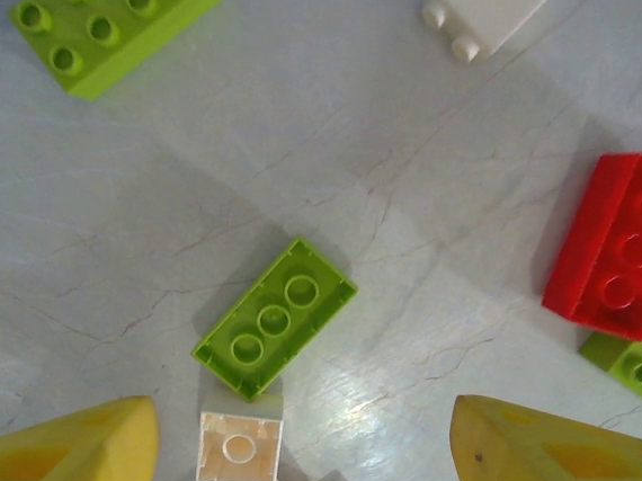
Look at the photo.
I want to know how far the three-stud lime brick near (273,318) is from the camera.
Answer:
0.173 metres
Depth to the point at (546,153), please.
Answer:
0.178 metres
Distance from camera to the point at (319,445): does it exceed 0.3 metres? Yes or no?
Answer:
No
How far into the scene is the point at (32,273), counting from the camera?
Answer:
0.174 metres
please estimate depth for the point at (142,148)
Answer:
0.169 metres
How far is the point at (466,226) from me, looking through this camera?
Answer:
0.181 metres
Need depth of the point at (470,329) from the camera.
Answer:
0.188 metres
